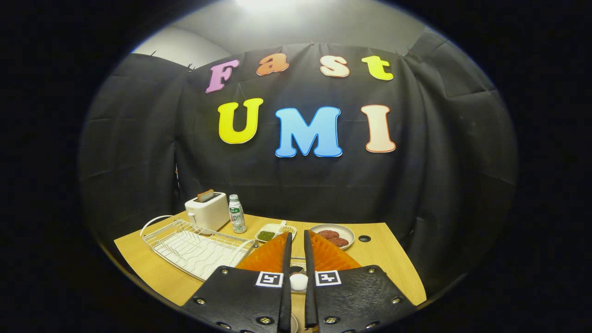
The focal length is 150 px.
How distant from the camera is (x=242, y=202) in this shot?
2.767 ft

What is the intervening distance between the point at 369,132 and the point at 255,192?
719 millimetres

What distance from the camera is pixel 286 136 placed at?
0.762 meters

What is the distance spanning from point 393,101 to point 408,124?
171 millimetres

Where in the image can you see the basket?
(298, 262)

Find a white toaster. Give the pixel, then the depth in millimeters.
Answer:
(207, 212), 501 millimeters

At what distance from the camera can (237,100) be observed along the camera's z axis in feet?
2.495

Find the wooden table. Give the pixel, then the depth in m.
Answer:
(388,259), 0.374 m

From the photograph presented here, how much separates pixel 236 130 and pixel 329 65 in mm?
719

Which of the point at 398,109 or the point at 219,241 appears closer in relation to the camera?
the point at 219,241

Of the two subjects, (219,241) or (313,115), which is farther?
(313,115)

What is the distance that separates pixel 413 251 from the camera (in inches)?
22.60

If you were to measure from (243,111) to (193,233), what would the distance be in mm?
772

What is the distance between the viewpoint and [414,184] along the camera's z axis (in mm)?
649

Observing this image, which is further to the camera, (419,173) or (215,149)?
(215,149)

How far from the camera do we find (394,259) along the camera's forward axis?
14.20 inches

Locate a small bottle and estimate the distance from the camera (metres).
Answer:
(236, 213), 0.553 metres

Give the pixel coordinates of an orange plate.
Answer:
(270, 256)

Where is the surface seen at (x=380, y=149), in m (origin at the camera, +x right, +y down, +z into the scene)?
(0.411, -0.136, 0.697)

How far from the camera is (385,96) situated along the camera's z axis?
649mm

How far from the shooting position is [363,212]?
2.487 ft

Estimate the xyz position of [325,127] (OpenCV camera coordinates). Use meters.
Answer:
(0.126, -0.260, 0.732)

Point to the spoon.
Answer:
[299, 281]
